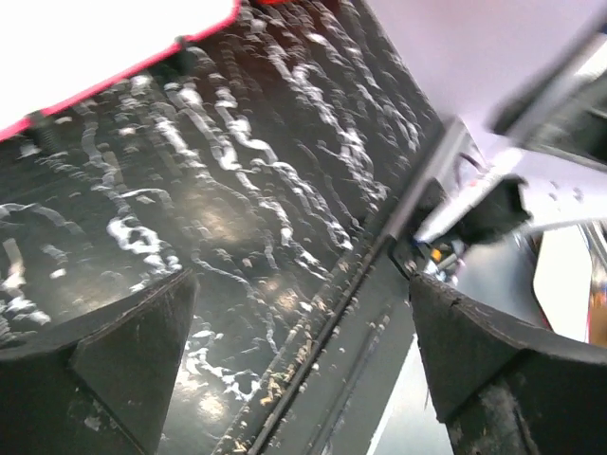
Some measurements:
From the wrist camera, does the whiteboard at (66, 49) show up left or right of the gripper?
left
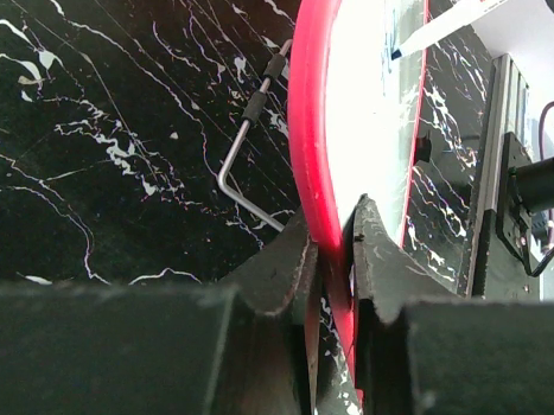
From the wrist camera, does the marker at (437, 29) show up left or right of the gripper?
right
